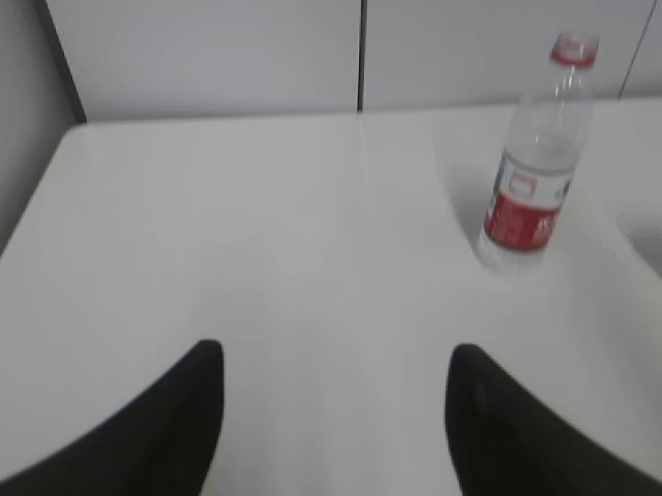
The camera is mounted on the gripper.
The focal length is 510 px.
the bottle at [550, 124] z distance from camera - 40.2cm
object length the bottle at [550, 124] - 21.6cm
